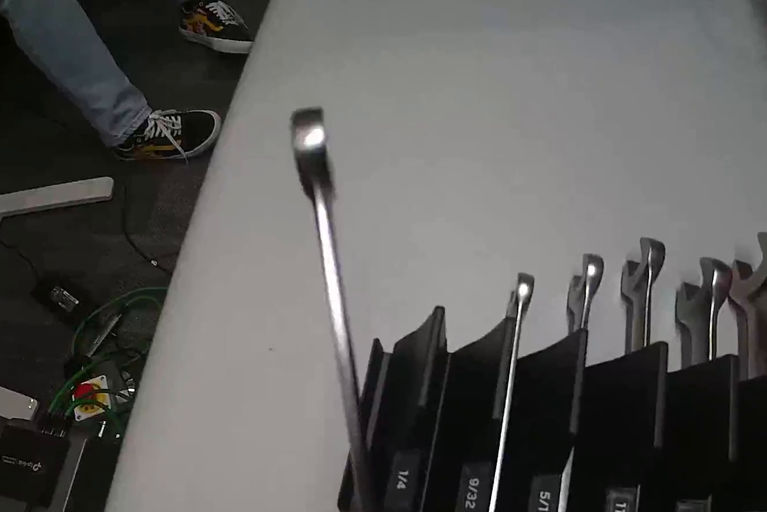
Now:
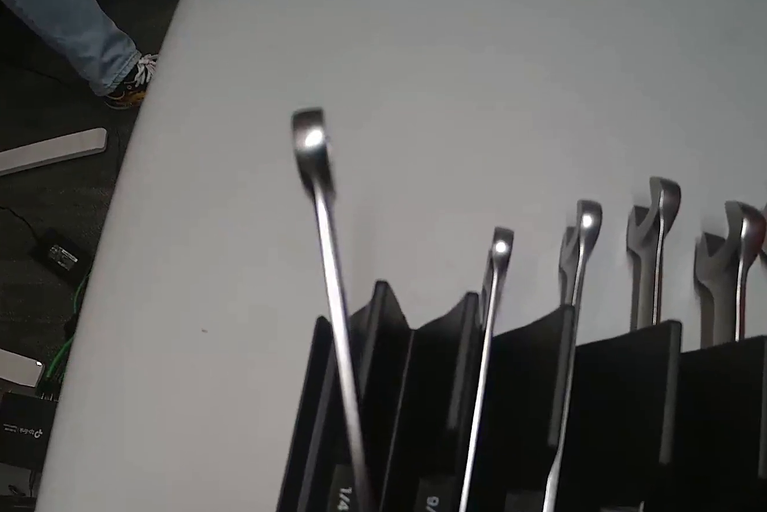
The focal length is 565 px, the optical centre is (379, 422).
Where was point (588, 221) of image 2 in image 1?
[592, 270]
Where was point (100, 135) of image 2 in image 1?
[107, 184]
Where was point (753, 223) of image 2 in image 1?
[722, 274]
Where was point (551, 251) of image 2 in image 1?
[561, 294]
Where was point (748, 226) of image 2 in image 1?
[718, 275]
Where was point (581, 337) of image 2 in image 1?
[588, 358]
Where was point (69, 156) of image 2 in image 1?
[74, 202]
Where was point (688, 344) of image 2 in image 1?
[672, 365]
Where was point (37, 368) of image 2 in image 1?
[31, 404]
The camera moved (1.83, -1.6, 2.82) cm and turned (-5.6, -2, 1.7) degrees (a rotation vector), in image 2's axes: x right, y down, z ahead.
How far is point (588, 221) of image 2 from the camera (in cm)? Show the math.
Match in image 1: (592, 270)
Lens distortion: small
Without the rotation = (592, 270) rotated by (5.6, 2, -1.7) degrees = (617, 199)
Disparity in x = 617 - 588 = 29 px
Pixels from centre = 617 - 379 = 238 px
Depth = (focal length · move right - pixels from centre · move ahead) / disparity = (565 · 1.83 - 238 · 2.82) / 29 = (1033.95 - 671.16) / 29 = 362.79 / 29 = 12.5 cm
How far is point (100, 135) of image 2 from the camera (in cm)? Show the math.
Match in image 1: (107, 184)
Lens distortion: too large to triangulate
Depth ≈ 125.9 cm
